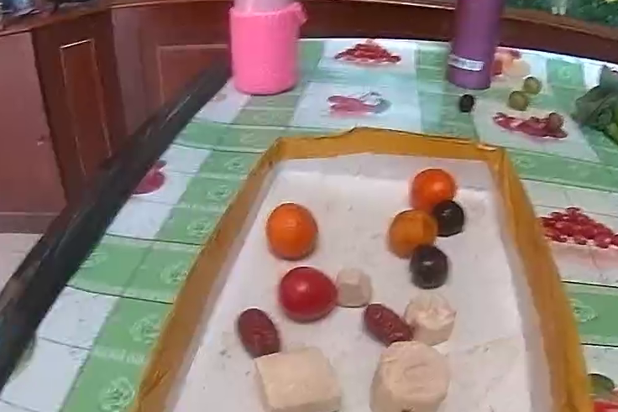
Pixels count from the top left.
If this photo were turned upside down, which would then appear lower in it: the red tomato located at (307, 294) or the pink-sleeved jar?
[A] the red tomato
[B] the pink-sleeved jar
[B] the pink-sleeved jar
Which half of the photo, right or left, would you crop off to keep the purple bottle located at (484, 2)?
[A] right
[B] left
[B] left
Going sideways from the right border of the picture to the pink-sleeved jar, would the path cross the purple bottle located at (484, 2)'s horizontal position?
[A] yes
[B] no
[A] yes
